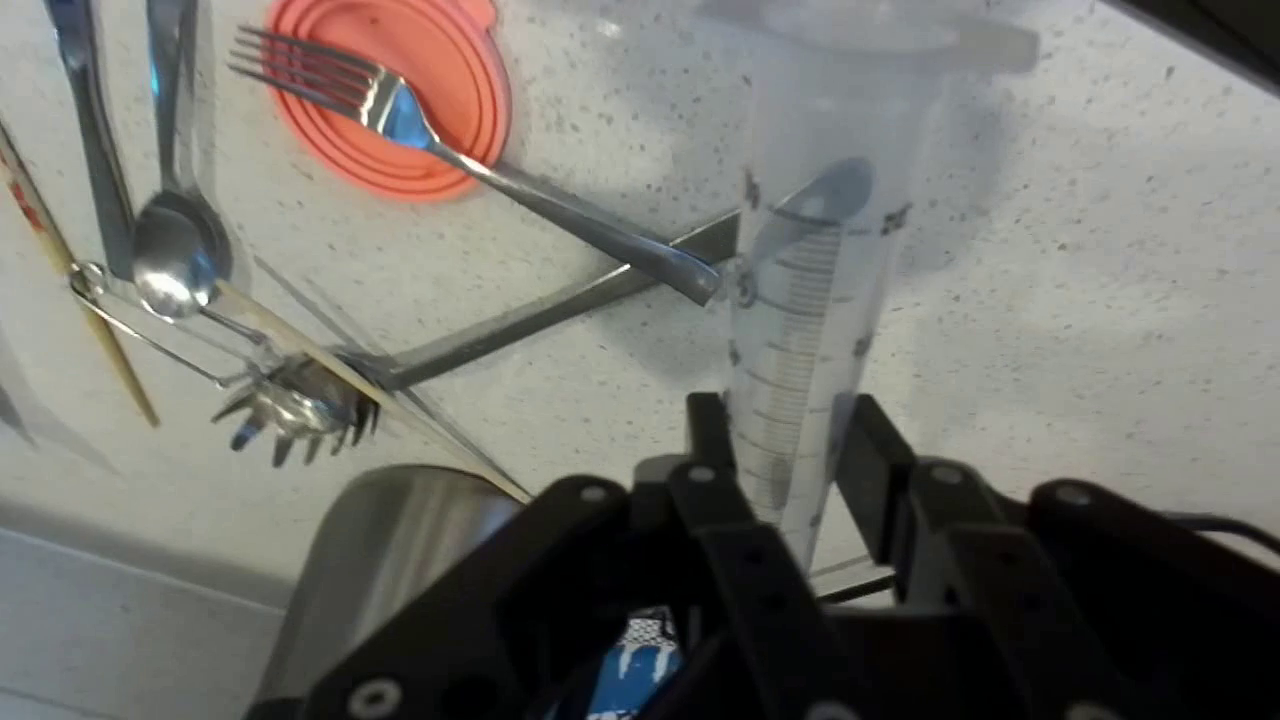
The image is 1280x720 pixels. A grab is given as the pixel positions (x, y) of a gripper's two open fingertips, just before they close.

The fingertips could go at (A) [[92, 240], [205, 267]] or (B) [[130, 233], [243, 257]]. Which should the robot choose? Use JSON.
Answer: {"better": "B", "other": "finger_hits_object"}

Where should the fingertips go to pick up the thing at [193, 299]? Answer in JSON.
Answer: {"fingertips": [[130, 242], [248, 262]]}

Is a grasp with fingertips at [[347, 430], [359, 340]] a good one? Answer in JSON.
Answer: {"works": true}

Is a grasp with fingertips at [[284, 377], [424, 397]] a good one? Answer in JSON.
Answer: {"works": false, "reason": "finger_hits_object"}

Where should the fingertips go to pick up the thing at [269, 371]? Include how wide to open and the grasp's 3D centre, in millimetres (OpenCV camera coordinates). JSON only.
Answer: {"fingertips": [[333, 332], [369, 433]], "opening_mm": 78, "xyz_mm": [-159, 13, 398]}

